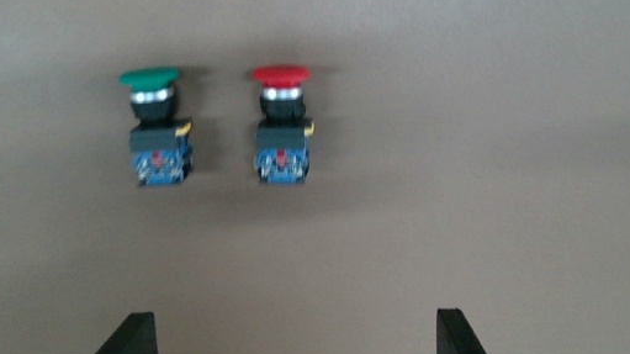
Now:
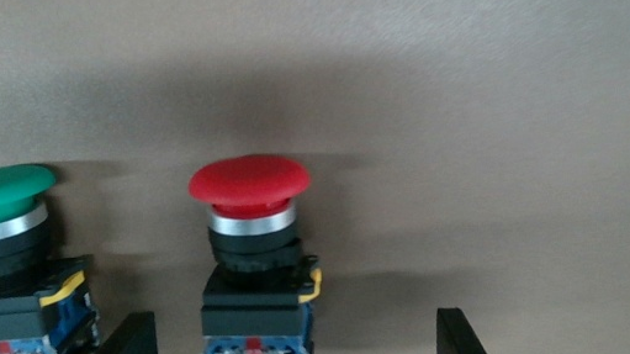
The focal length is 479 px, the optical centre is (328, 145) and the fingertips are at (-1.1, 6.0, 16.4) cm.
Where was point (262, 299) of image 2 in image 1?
[286, 130]
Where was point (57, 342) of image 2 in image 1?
[181, 154]
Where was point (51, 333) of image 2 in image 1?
[179, 149]
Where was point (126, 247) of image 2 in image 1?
[210, 113]
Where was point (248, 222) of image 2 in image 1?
[279, 91]
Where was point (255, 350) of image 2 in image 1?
[281, 157]
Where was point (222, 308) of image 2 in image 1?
[266, 135]
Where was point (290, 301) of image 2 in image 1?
[299, 132]
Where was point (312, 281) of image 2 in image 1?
[310, 125]
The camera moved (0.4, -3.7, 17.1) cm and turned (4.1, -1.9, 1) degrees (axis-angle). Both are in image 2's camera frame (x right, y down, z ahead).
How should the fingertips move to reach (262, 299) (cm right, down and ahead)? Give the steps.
Match in image 1: (286, 130)
Lens distortion: small
Without the rotation = (286, 130) rotated by (-4.1, 1.9, -1) degrees = (302, 165)
Parallax in y = 165 - 299 = -134 px
Pixels from centre = 165 - 145 = 20 px
Depth = (focal length * move down - pixels from centre * move ahead) / parallax = (479 * (-3.7) - 20 * 17.1) / (-134) = (-1772.3 - 342) / (-134) = -2114.3 / (-134) = 15.8 cm
Right of the camera = (x - centre x) * depth / focal length = (262 - 328) * 15.8 / 479 = -2.2 cm
Down from the camera = (y - centre y) * depth / focal length = (299 - 145) * 15.8 / 479 = 5.1 cm
From the fingertips = (right, down, depth) - fingertips = (-2.2, 5.1, 15.8) - (-1.1, 6.0, 16.4) = (-1.1, -0.9, -0.6) cm
Between the fingers? yes
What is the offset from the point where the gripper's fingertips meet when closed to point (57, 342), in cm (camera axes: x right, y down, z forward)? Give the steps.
Match in image 1: (181, 154)
Lens distortion: small
Without the rotation = (181, 154) rotated by (-4.1, 1.9, -1) degrees = (198, 191)
Parallax in y = 191 - 342 = -151 px
Pixels from centre = 191 - 145 = 46 px
Depth = (focal length * move down - pixels from centre * move ahead) / parallax = (479 * (-3.7) - 46 * 17.1) / (-151) = (-1772.3 - 786.6) / (-151) = -2558.9 / (-151) = 16.9 cm
Right of the camera = (x - centre x) * depth / focal length = (57 - 328) * 16.9 / 479 = -9.6 cm
Down from the camera = (y - centre y) * depth / focal length = (342 - 145) * 16.9 / 479 = 7.0 cm
From the fingertips = (right, down, depth) - fingertips = (-9.6, 7.0, 16.9) - (-1.1, 6.0, 16.4) = (-8.5, 1.0, 0.5) cm
Between the fingers? no
